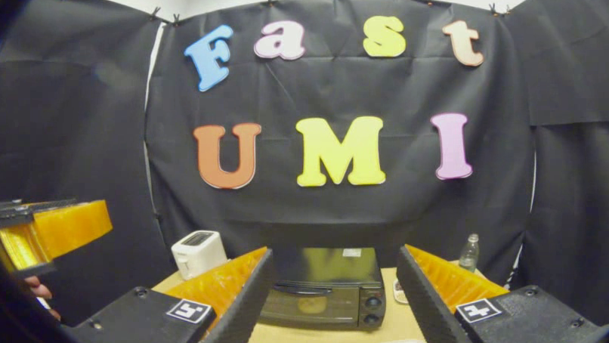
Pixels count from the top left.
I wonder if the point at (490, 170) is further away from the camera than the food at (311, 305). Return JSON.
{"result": true}
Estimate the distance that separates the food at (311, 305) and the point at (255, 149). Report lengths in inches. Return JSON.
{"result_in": 27.9}
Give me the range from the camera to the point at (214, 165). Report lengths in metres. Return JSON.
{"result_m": 0.993}
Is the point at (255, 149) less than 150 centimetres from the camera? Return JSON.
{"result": true}
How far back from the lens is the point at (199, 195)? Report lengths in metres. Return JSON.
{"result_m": 0.977}
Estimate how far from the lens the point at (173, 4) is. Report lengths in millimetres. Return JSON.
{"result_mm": 884}
